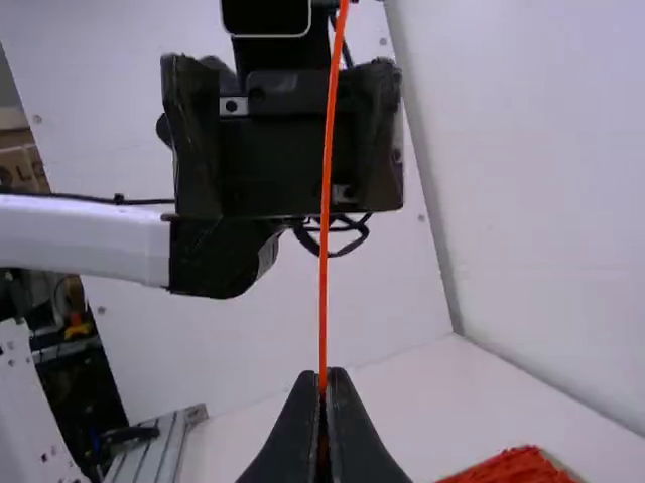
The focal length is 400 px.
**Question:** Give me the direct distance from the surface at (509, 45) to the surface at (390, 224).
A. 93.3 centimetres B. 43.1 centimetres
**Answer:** B

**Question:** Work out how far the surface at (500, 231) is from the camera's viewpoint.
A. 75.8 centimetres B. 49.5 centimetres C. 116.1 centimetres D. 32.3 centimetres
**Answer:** A

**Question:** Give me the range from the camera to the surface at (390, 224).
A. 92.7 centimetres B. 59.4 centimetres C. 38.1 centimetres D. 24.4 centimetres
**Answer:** A

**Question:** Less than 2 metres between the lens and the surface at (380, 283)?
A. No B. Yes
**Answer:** B

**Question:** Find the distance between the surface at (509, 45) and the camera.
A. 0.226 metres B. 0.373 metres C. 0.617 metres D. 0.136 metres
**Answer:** C

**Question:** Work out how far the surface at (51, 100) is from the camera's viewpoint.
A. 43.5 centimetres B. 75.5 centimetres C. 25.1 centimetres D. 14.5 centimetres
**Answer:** B

